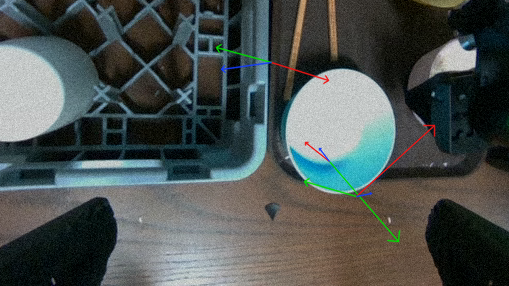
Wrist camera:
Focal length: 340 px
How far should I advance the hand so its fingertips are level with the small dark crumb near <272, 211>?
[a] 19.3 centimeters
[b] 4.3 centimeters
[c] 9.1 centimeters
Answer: [a] 19.3 centimeters
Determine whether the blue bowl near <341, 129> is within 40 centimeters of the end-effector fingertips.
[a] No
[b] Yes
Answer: [b] Yes
